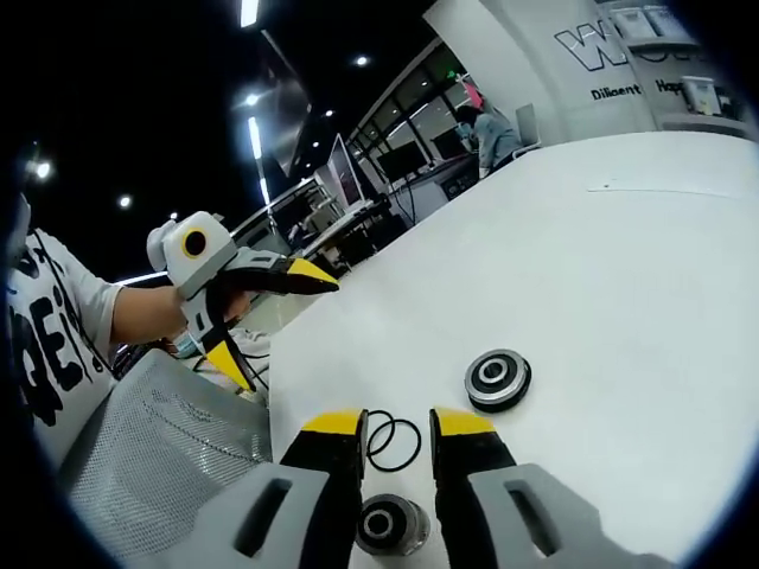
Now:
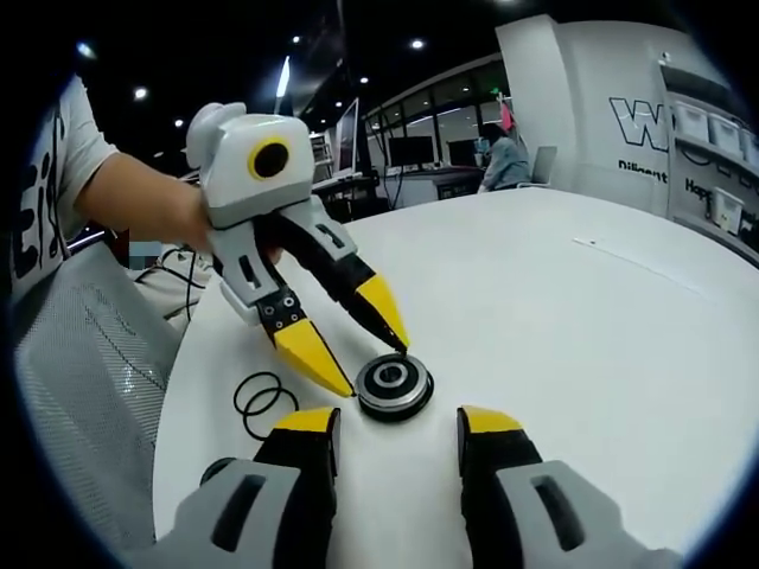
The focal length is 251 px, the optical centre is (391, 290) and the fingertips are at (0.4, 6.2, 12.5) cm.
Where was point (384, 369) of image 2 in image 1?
[487, 366]
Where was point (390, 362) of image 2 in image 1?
[491, 359]
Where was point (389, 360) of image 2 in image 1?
[489, 358]
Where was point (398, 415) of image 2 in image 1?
[506, 404]
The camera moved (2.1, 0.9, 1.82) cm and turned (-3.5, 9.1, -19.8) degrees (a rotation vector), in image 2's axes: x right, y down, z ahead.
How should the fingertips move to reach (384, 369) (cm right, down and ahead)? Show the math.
Same point in image 1: (487, 366)
Lens distortion: too large to triangulate
Estimated depth ≈ 14.1 cm
Right of the camera ≈ -0.4 cm
Down from the camera ≈ 4.6 cm
Offset = (right, down, depth) - fingertips = (-0.4, 4.6, 14.1) - (0.4, 6.2, 12.5) = (-0.8, -1.6, 1.6) cm
Between the fingers? no
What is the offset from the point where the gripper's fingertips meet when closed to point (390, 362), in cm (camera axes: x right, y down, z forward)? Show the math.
Same point in image 1: (491, 359)
Lens distortion: too large to triangulate
Estimated depth ≈ 14.6 cm
Right of the camera = (x - centre x) · depth / focal length = (390 - 391) · 14.6 / 251 = -0.1 cm
Down from the camera = (y - centre y) · depth / focal length = (362 - 290) · 14.6 / 251 = 4.2 cm
Offset = (right, down, depth) - fingertips = (-0.1, 4.2, 14.6) - (0.4, 6.2, 12.5) = (-0.5, -2.0, 2.1) cm
Between the fingers? no
